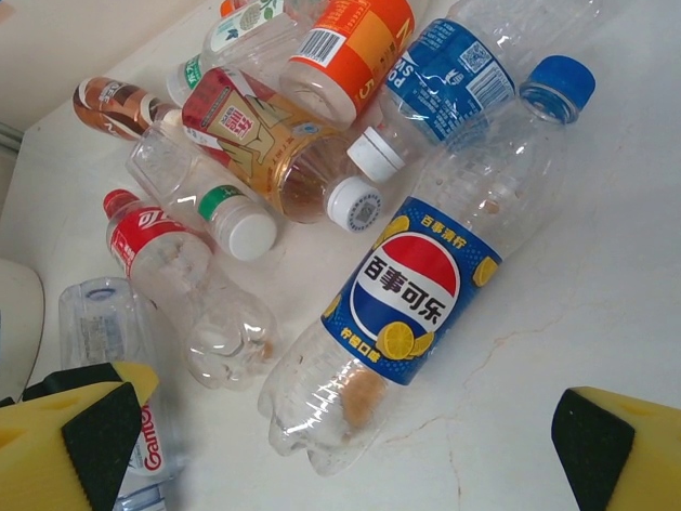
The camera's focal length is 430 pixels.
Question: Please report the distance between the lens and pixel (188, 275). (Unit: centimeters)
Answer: Its depth is about 30.4 centimeters.

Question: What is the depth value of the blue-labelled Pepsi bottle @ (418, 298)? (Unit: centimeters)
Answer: I'd say 19.2 centimeters.

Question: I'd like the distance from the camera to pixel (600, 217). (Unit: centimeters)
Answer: It's about 21.1 centimeters away.

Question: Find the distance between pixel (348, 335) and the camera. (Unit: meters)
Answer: 0.199 meters or so.

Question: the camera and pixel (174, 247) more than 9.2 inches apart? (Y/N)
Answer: Y.

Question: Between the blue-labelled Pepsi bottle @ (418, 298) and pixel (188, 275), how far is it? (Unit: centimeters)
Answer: The distance is about 18.2 centimeters.

